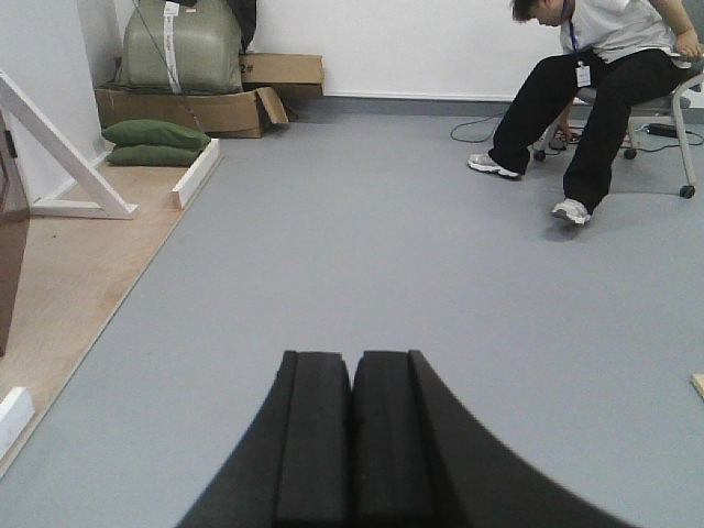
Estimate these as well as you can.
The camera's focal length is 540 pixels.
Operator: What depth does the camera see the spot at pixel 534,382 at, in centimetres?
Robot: Approximately 144 centimetres.
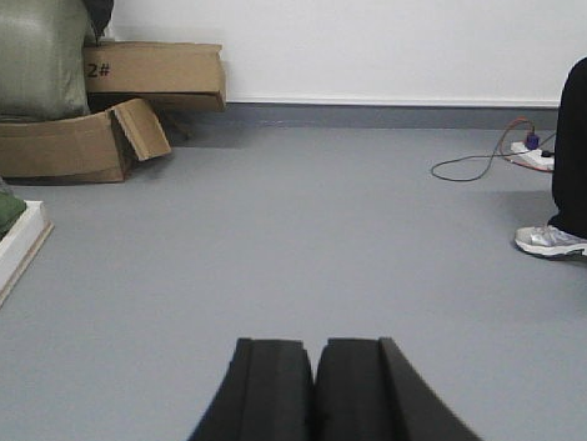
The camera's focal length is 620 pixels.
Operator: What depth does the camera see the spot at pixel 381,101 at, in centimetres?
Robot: Approximately 266 centimetres.
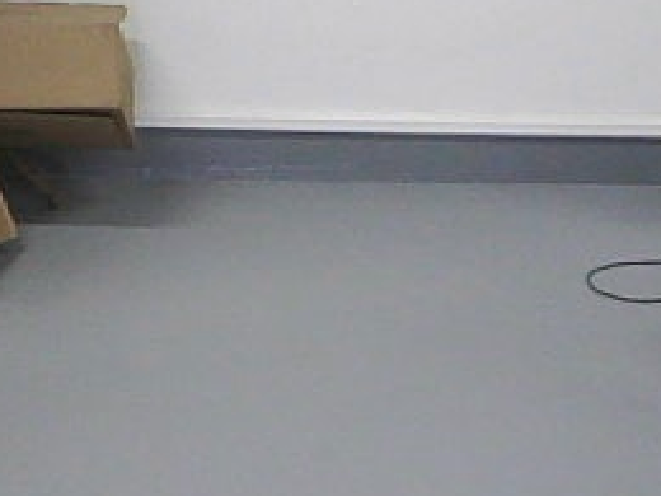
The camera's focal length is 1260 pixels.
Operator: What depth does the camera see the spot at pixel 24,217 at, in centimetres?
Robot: Approximately 243 centimetres.
